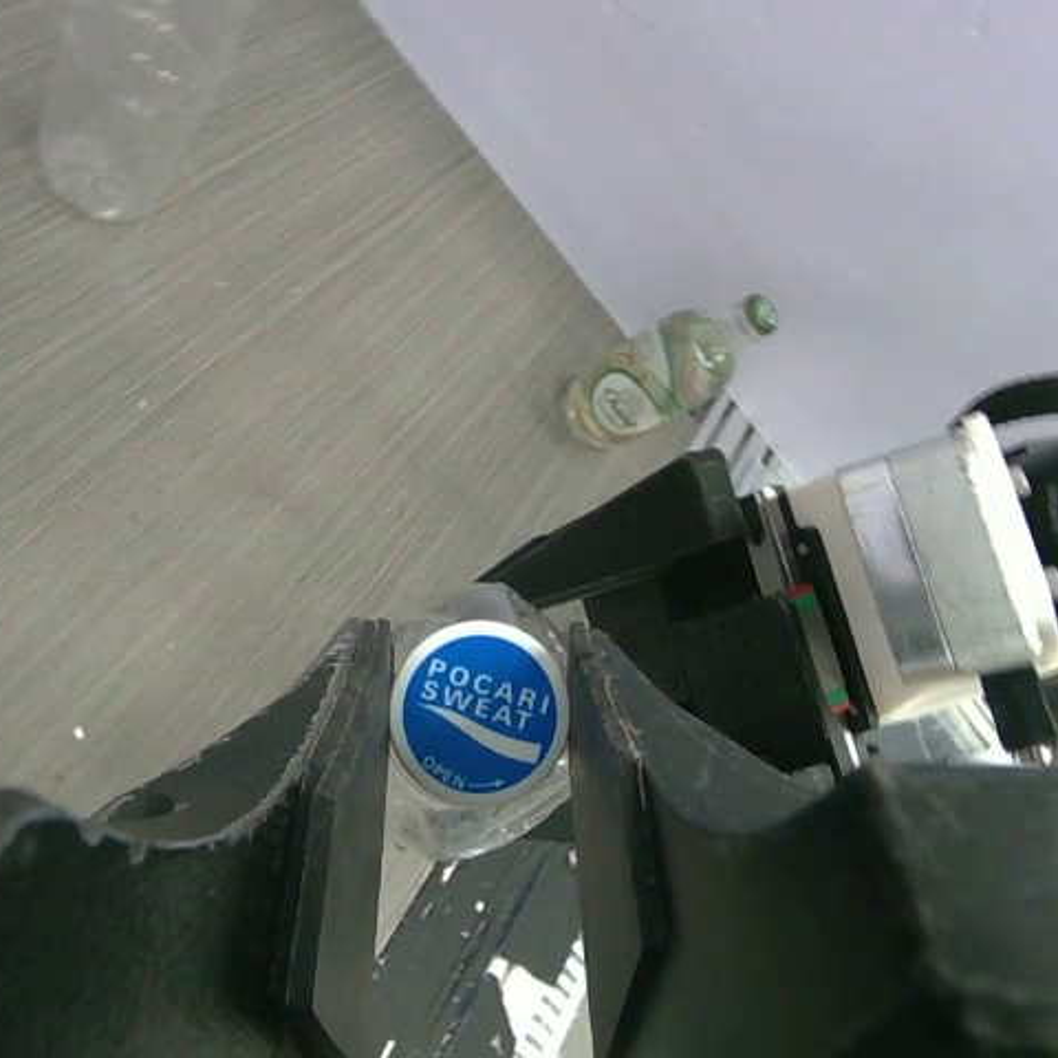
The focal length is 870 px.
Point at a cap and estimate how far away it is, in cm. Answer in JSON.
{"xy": [479, 710], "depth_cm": 11.8}
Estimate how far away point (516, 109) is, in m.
0.693
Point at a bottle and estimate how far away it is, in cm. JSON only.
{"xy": [675, 364], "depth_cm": 57.6}
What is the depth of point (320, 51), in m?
0.615
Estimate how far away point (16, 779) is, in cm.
37.5
